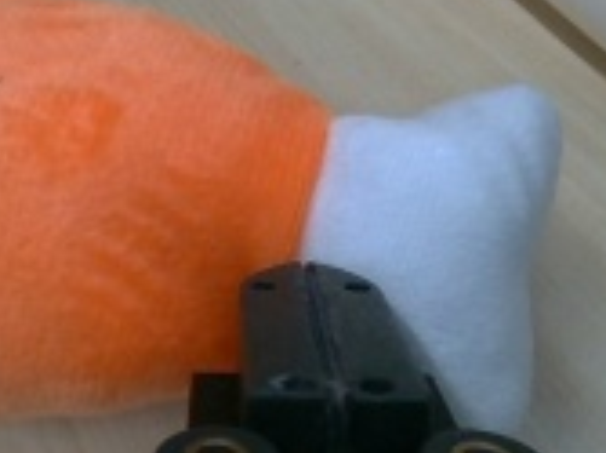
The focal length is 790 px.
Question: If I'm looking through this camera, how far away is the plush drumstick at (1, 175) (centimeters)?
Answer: 9.9

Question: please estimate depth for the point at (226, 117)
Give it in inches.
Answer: 3.6

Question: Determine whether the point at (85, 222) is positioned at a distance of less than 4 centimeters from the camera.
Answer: no

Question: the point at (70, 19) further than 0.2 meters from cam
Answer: no

